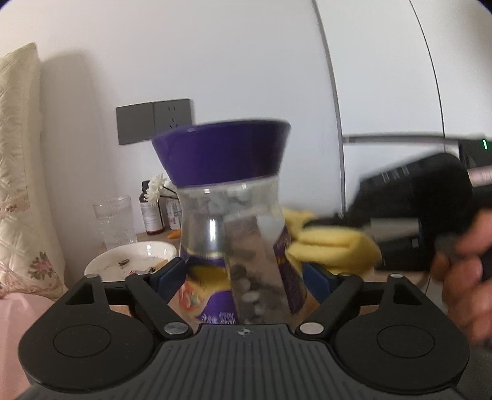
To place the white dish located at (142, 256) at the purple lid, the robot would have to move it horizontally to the right in the image.
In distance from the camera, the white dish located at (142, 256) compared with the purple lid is farther.
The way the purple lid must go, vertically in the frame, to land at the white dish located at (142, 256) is down.
